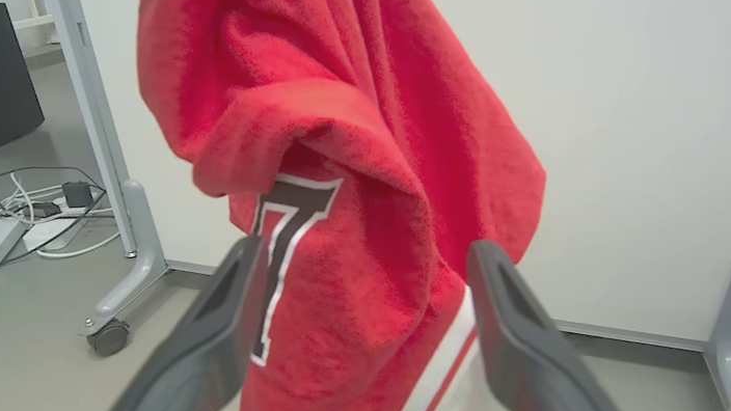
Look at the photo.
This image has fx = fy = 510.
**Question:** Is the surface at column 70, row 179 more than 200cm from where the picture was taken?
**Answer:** no

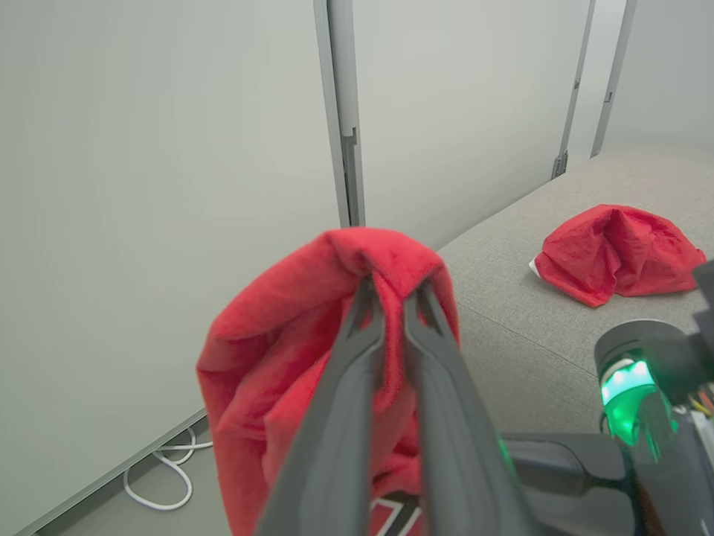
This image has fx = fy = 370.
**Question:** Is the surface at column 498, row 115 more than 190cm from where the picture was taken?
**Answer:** no

